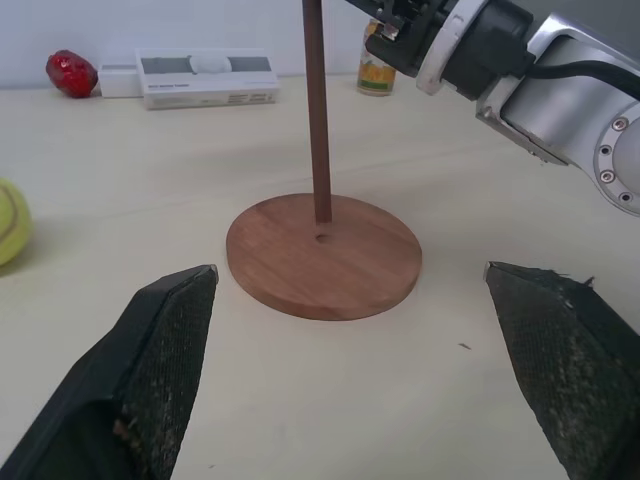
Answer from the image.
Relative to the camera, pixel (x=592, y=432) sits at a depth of 0.064 meters.
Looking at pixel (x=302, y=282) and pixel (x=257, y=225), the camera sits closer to pixel (x=302, y=282).
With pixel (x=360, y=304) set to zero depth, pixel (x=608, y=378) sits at -0.171 meters.
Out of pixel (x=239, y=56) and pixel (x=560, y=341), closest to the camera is pixel (x=560, y=341).
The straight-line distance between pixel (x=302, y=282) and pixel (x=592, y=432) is 0.185 meters.
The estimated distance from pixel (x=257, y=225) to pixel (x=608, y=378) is 0.248 meters.
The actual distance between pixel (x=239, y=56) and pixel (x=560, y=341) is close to 0.597 meters.
